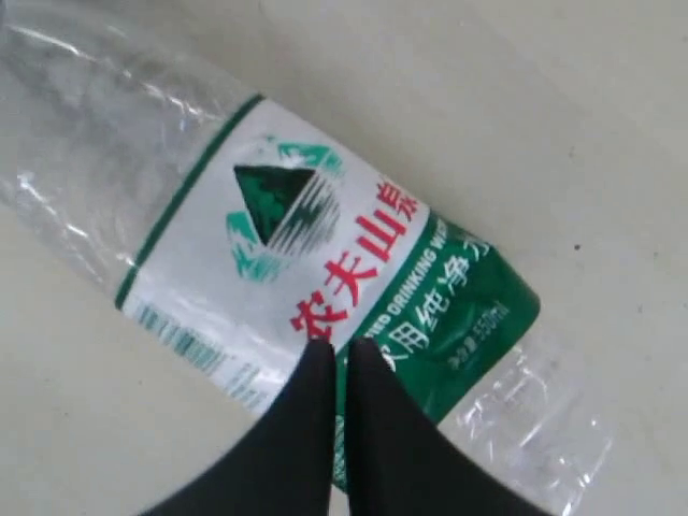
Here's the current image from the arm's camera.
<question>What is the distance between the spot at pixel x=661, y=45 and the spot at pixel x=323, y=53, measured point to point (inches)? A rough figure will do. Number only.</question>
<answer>4</answer>
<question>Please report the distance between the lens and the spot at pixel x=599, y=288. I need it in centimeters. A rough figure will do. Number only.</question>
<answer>16</answer>
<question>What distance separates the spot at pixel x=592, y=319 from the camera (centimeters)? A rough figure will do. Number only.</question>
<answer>17</answer>
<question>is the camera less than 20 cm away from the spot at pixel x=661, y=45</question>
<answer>Yes</answer>
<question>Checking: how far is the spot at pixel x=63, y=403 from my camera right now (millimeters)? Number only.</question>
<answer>219</answer>
